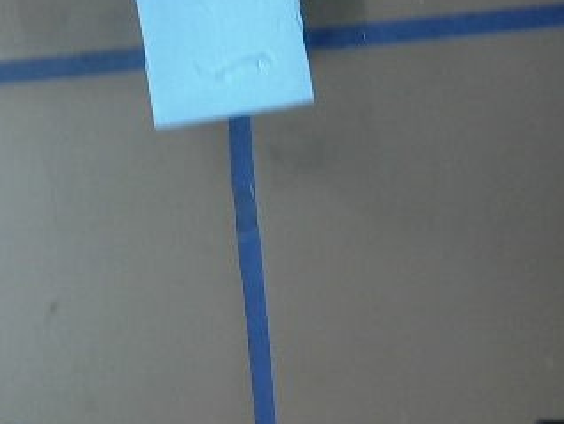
**Question:** From this vantage point, how far off is the spot at (531, 229) in inches? Answer in JSON.
**Answer:** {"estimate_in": 15.3}

**Question:** From this vantage point, how far off is the spot at (167, 206) in inches? Answer in JSON.
**Answer:** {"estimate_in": 14.5}

**Question:** From this vantage point, how far off is the spot at (548, 144) in inches? Answer in JSON.
**Answer:** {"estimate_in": 14.8}

**Question:** From this vantage point, how far off is the spot at (249, 77) in inches? Answer in JSON.
**Answer:** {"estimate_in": 11.6}

**Question:** From this vantage point, how far off is the spot at (431, 39) in inches? Answer in JSON.
**Answer:** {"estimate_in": 14.0}

**Question:** From this vantage point, how far off is the spot at (156, 348) in inches? Answer in JSON.
**Answer:** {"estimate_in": 15.4}

